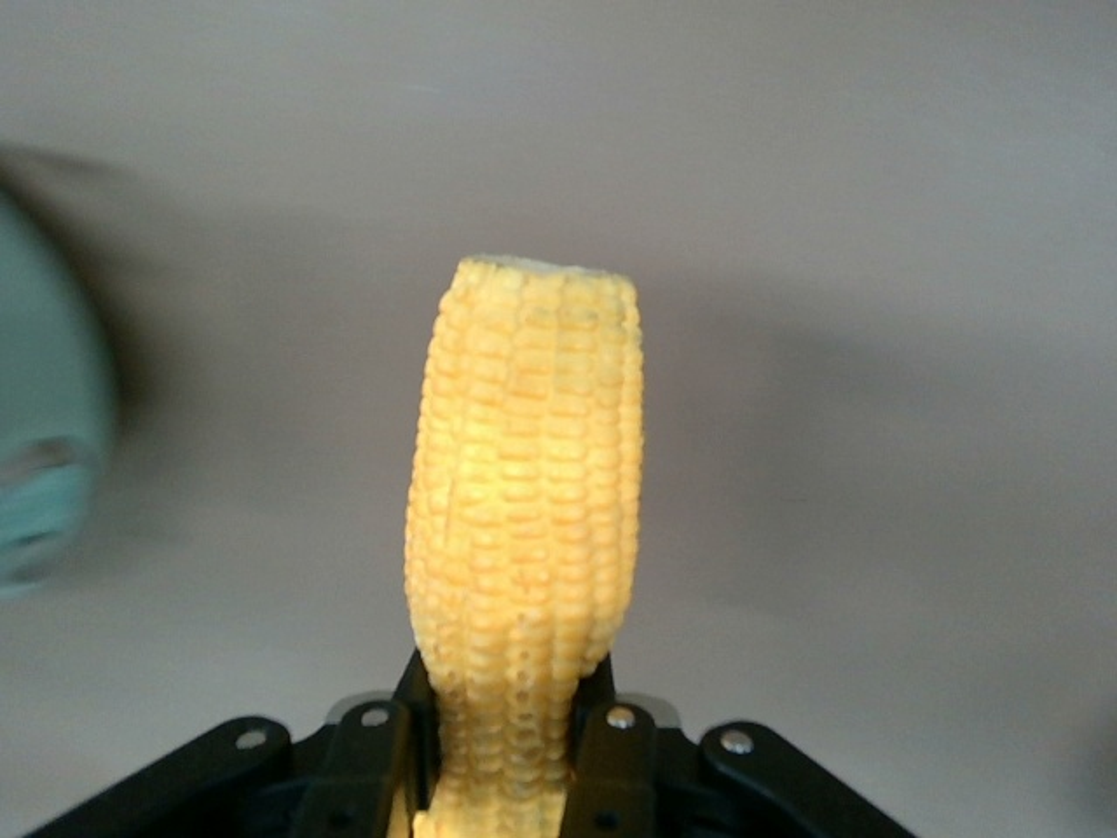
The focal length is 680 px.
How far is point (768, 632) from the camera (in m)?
0.41
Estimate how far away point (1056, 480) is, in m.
0.37
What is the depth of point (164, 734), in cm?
46.3
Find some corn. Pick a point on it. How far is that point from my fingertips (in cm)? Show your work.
Where the fingertips would meet: at (518, 667), depth ≈ 16.4 cm
Corn: at (529, 446), depth ≈ 12.0 cm
Ahead = object depth - fingertip depth = 12.0 - 16.4 = -4.4 cm
Right of the fingertips ≈ 0.5 cm
Down from the fingertips ≈ -5.5 cm
Straight-line distance = sqrt(ahead^2 + right^2 + down^2) = sqrt((-4.4)^2 + 0.5^2 + (-5.5)^2) = 7.1 cm
